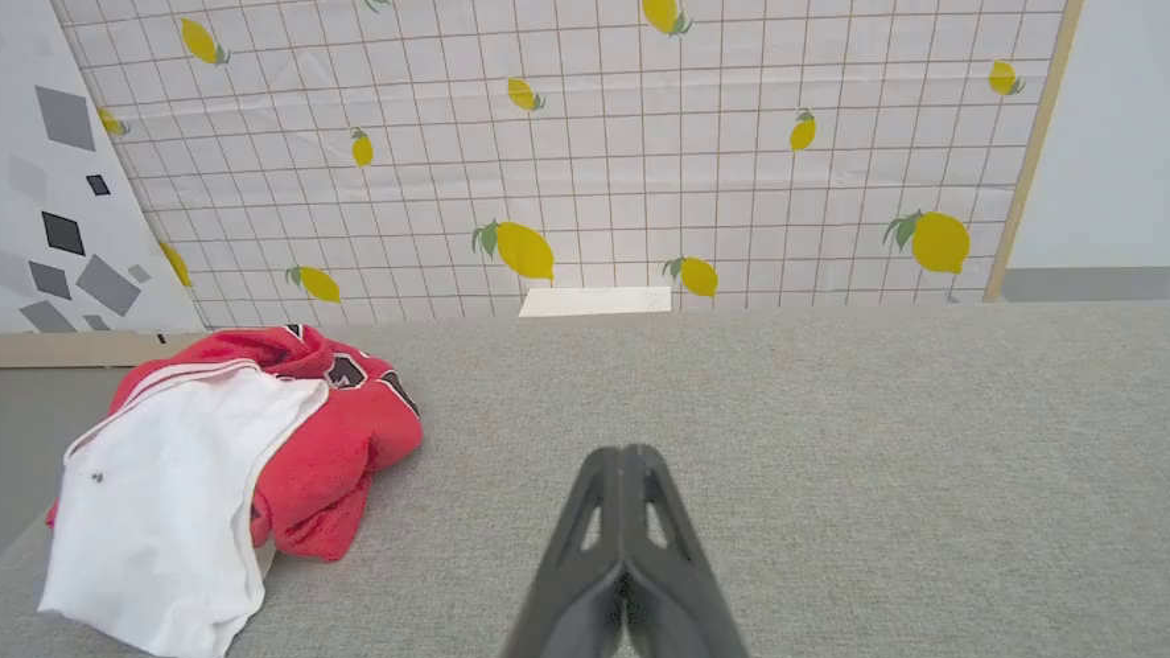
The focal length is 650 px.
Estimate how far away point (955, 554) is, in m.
0.253
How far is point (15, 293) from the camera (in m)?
1.075
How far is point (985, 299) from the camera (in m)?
0.928
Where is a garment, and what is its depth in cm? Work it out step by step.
Pixel: (221, 482)
Endpoints: (126, 643), (217, 362)
Size in the image = √((217 − 126)² + (643 − 362)²) = 295 px
Physical size ≈ 12.2 cm
Depth = focal length × physical size / size in the image = 650 × 12.2 / 295 = 26.9 cm
